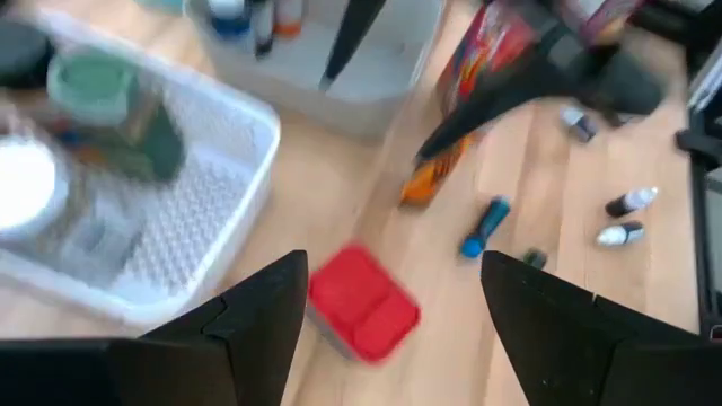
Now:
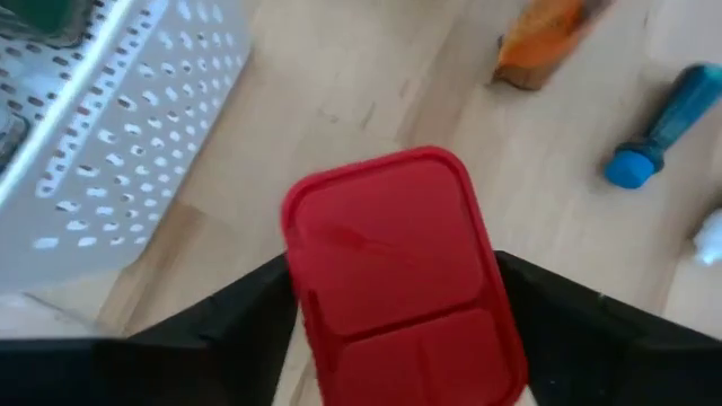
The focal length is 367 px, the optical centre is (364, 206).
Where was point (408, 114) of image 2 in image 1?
[358, 222]
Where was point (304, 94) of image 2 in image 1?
[300, 212]
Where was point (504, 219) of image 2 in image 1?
[412, 277]
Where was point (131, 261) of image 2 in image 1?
hidden
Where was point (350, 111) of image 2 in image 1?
[326, 221]
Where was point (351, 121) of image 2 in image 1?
[327, 226]
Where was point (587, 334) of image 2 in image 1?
on the gripper
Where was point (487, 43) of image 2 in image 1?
[397, 184]
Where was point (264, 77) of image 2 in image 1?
[277, 203]
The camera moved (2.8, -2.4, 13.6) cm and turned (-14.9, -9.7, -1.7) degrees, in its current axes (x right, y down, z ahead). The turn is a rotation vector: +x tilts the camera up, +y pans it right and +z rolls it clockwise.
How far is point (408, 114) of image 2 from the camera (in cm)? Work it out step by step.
Same point in image 1: (358, 222)
Lens distortion: small
Corrected for the turn = (358, 222) rotated by (14.9, 9.7, 1.7) degrees = (422, 125)
Disparity in x = 422 - 408 = 14 px
Pixels from centre = 422 - 364 = 58 px
Depth = (focal length × move right - pixels from centre × move ahead) / disparity = (367 × 2.8 - 58 × 13.6) / 14 = (1027.6 - 788.8) / 14 = 238.8 / 14 = 17.1 cm
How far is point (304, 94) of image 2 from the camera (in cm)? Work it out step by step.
Same point in image 1: (300, 212)
Lens distortion: small
Corrected for the turn = (300, 212) rotated by (14.9, 9.7, 1.7) degrees = (363, 114)
Disparity in x = 363 - 304 = 59 px
Pixels from centre = 363 - 364 = -1 px
Depth = (focal length × move right - pixels from centre × move ahead) / disparity = (367 × 2.8 - (-1) × 13.6) / 59 = (1027.6 - (-13.6)) / 59 = 1041.2 / 59 = 17.6 cm
